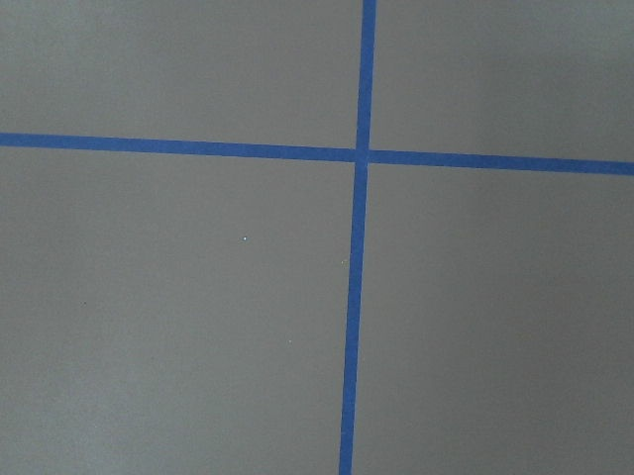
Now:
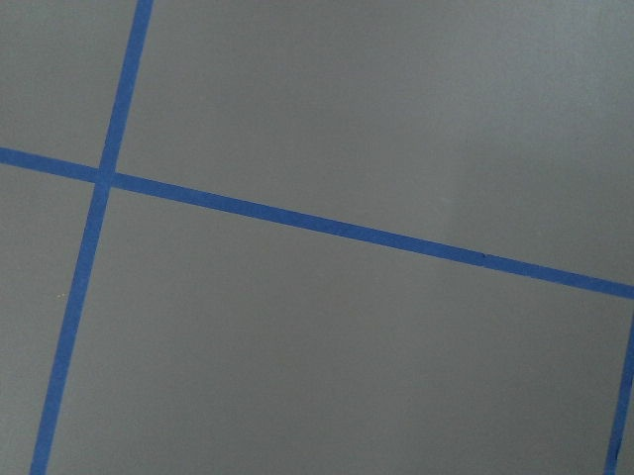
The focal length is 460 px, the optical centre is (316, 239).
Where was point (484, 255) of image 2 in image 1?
out of view
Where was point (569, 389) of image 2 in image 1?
out of view
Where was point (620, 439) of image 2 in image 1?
out of view
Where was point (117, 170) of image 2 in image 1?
[371, 148]
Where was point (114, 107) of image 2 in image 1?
[360, 93]
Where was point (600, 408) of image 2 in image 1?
out of view
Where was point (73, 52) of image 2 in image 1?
[319, 53]
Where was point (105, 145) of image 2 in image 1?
[358, 128]
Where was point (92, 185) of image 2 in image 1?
[353, 164]
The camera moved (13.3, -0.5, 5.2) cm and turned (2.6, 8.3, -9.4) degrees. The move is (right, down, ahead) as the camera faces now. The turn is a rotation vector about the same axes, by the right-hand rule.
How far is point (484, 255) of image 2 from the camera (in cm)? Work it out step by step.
Same point in image 1: out of view, so can't triangulate
Depth: about 33.8 cm
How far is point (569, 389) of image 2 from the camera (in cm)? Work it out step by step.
Same point in image 1: out of view, so can't triangulate
Depth: about 34.6 cm
